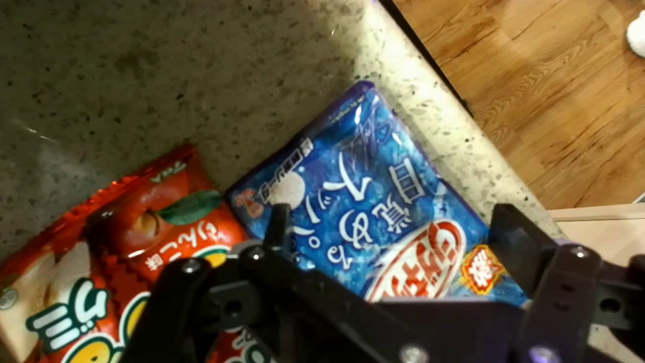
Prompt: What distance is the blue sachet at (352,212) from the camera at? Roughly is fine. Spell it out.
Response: Seventeen centimetres.

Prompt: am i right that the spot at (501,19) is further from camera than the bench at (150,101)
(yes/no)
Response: Yes.

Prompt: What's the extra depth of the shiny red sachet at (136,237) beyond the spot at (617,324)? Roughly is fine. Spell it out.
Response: Three centimetres.

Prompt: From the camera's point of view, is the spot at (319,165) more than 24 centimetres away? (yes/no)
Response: No.

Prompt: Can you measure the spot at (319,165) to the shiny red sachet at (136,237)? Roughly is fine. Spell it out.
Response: Eight centimetres.

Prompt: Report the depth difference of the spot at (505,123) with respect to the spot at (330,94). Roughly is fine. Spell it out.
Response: Ninety-one centimetres.

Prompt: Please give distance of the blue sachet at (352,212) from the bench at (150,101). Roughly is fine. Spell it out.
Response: Ten centimetres.

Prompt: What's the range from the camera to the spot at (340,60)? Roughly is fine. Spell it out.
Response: Eighteen centimetres.

